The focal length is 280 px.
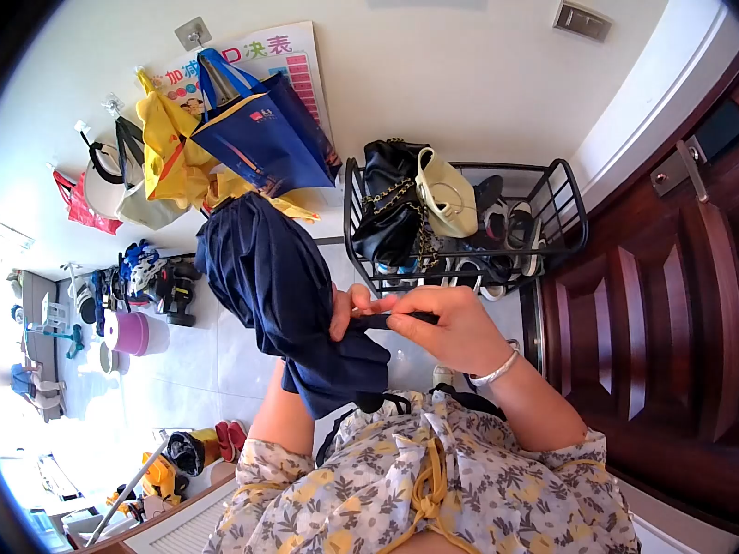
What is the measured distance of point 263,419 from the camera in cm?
29.5

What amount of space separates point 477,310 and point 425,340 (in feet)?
0.180

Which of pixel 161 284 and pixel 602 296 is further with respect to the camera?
pixel 161 284

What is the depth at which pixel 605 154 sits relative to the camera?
48.5cm

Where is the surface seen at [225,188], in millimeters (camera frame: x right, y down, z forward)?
(-450, -274, 770)

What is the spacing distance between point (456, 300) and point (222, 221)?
198 millimetres

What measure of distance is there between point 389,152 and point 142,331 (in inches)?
80.15

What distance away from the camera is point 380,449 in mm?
255

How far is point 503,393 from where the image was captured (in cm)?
23.9

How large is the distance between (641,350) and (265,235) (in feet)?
3.004

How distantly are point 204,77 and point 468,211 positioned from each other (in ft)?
2.236

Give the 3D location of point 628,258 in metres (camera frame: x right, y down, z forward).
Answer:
(0.756, -0.064, 0.570)

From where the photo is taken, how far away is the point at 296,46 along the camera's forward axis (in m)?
0.382

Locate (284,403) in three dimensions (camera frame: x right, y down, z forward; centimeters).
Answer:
(-10.3, 14.7, 29.9)

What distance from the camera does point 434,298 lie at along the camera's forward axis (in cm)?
24.8

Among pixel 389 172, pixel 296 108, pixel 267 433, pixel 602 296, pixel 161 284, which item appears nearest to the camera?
pixel 267 433

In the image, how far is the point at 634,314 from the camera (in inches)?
21.12

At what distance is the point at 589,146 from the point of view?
1.836 feet

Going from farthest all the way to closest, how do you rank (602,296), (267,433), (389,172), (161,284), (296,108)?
(161,284) → (602,296) → (389,172) → (296,108) → (267,433)

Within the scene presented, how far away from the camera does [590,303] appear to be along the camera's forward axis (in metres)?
0.796

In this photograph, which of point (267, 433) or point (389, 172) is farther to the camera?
point (389, 172)

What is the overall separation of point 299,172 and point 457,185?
1.391 feet

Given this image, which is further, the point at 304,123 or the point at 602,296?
the point at 602,296
